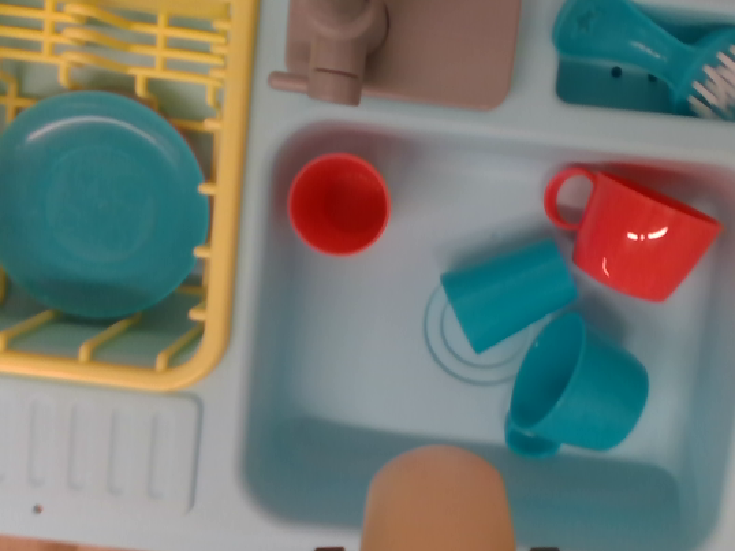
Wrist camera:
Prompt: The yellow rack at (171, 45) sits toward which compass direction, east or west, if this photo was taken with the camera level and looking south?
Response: east

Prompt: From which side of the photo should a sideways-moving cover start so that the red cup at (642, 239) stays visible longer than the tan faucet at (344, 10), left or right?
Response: left

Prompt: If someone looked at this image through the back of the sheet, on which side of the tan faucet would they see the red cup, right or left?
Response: left

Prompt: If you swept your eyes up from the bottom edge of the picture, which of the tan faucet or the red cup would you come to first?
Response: the red cup

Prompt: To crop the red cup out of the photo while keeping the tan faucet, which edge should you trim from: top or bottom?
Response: bottom

